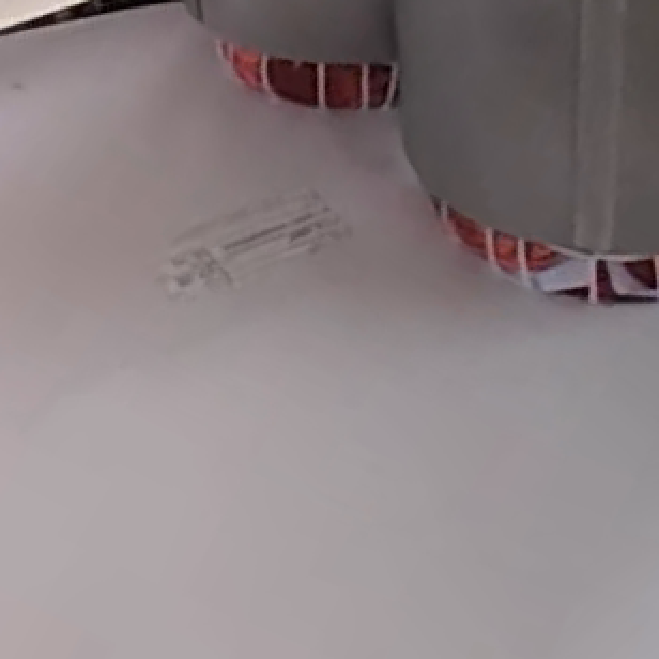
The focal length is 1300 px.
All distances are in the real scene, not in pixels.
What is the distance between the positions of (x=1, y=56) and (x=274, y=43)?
5.38 inches

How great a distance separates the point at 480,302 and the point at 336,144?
0.124 m

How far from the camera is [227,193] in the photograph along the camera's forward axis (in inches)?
20.18

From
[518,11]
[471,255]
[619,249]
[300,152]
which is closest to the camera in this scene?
[518,11]

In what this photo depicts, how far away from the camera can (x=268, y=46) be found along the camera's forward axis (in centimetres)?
53.5

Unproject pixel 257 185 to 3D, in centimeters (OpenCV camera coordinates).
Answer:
(-2.9, -5.8, 51.6)

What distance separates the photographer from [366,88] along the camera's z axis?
543mm

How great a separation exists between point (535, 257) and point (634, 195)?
0.055 metres

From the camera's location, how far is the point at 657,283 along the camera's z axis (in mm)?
438

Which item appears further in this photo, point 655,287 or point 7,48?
point 7,48

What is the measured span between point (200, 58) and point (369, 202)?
135 mm

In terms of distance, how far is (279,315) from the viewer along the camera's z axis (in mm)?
456

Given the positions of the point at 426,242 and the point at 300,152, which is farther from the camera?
the point at 300,152

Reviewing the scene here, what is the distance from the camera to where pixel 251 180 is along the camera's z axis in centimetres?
51.7

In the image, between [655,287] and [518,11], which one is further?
[655,287]

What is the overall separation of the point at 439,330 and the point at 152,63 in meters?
0.226

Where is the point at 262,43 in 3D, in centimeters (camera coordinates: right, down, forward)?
(-2.8, -12.0, 53.6)

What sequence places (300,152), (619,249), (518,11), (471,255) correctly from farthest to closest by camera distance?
(300,152) → (471,255) → (619,249) → (518,11)

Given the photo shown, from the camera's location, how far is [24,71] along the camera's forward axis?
0.580 metres

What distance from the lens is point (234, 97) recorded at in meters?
0.574

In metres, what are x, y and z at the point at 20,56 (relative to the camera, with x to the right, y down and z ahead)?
(-0.142, -0.125, 0.583)

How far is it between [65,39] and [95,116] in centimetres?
5.5

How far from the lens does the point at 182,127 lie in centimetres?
55.0
